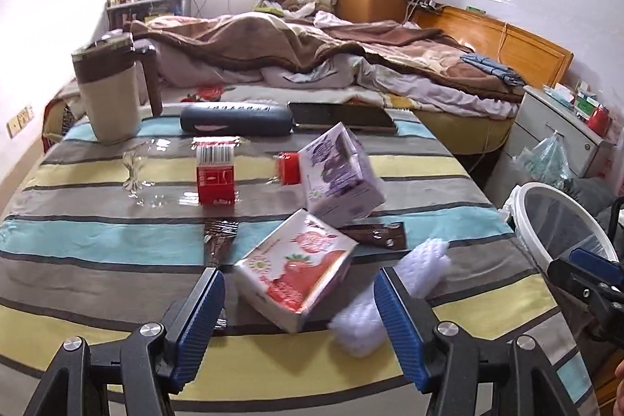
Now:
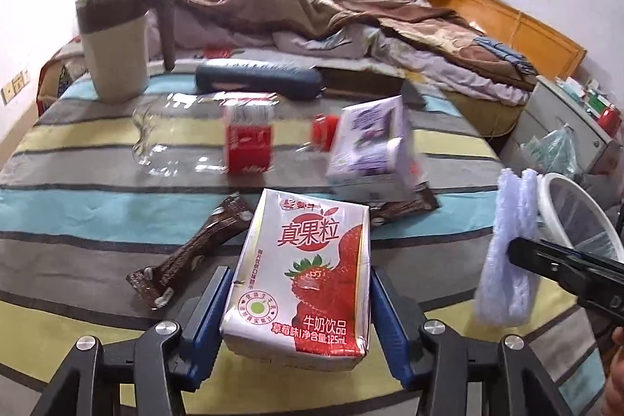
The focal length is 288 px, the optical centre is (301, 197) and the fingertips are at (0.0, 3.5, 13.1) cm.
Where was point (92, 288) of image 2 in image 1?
[91, 300]
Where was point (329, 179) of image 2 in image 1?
[293, 208]
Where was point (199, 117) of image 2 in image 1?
[181, 157]
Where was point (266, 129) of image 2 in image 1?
[228, 169]
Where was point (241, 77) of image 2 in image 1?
[219, 119]
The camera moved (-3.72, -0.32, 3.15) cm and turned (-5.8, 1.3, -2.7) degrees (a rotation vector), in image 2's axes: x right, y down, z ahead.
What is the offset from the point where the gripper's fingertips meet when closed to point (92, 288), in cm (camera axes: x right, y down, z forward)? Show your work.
In image 1: (91, 300)
Lens distortion: too large to triangulate
Depth: about 13.3 cm
Right of the camera: about -12.6 cm
Down from the camera: about 5.5 cm
From the fingertips = (right, down, depth) - fingertips = (-12.6, 5.5, 13.3) - (0.0, 3.5, 13.1) = (-12.6, 2.0, 0.2) cm
Between the fingers? no
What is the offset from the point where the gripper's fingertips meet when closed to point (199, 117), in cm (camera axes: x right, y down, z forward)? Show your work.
In image 1: (181, 157)
Lens distortion: too large to triangulate
Depth: about 26.6 cm
Right of the camera: about -10.2 cm
Down from the camera: about -7.9 cm
From the fingertips = (right, down, depth) - fingertips = (-10.2, -7.9, 26.6) - (0.0, 3.5, 13.1) = (-10.2, -11.4, 13.5) cm
Between the fingers? no
